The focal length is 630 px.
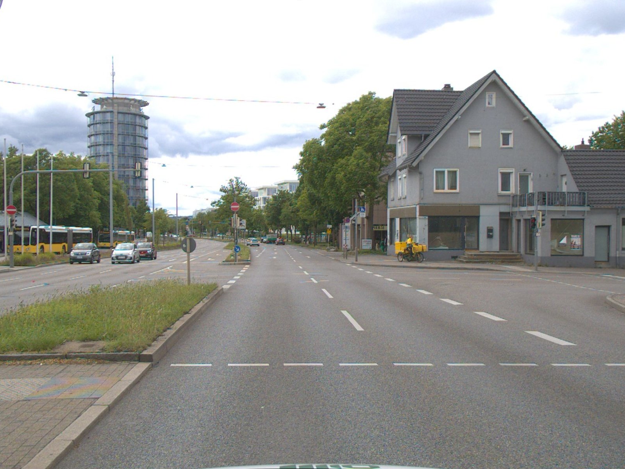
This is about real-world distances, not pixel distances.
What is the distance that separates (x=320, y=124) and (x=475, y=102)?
2330 cm

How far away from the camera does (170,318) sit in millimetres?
10415

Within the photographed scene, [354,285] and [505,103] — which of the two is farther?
[505,103]

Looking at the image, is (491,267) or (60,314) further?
(491,267)

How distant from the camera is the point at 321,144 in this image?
60.5 m

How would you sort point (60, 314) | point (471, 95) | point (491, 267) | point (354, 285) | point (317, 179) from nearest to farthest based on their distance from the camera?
1. point (60, 314)
2. point (354, 285)
3. point (491, 267)
4. point (471, 95)
5. point (317, 179)

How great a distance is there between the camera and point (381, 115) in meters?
58.5

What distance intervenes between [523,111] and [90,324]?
125 ft

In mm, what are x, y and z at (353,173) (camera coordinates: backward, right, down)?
(-56750, 3675, -5232)

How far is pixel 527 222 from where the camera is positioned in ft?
135

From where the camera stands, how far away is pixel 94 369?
7273 mm

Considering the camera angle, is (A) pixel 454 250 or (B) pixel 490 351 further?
(A) pixel 454 250

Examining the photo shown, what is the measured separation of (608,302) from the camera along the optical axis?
17.0m

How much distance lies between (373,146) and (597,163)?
21.4m

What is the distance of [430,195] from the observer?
42.1 m

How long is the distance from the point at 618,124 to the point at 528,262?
56.2 ft

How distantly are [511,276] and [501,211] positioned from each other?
44.9 feet

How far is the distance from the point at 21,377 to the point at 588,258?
37494mm

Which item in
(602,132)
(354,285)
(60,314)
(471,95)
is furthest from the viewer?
(602,132)

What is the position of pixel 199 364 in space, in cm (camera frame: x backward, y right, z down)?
(-795, -143, 156)

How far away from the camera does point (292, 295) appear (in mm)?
17506

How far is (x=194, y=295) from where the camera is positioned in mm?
14728

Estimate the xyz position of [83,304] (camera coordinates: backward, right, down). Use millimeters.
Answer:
(-11559, -4243, 1225)
